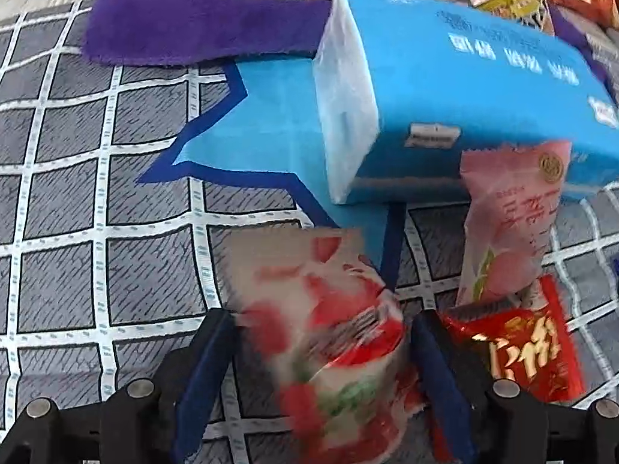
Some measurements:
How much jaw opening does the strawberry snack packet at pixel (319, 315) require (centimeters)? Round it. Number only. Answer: 4
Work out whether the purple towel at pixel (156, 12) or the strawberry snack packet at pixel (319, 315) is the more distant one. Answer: purple towel
